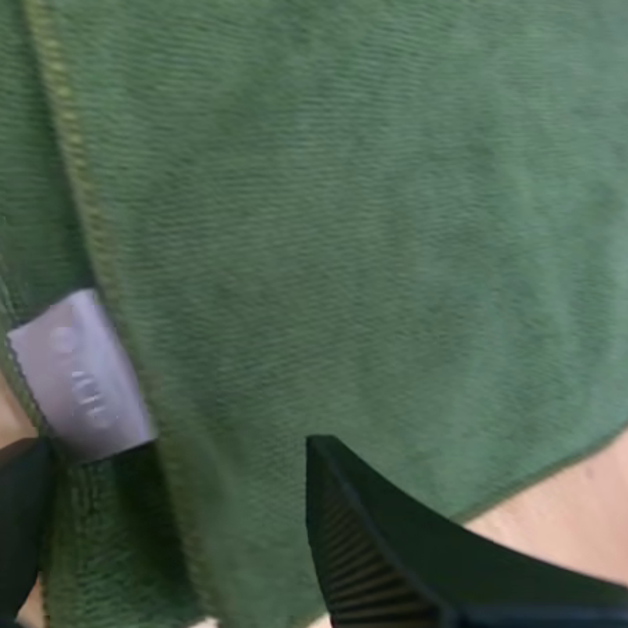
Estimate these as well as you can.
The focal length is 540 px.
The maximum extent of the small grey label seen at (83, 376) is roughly thirty-six millimetres.
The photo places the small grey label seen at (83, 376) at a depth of one hundred twenty-two millimetres.
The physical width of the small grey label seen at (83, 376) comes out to twenty-two millimetres.
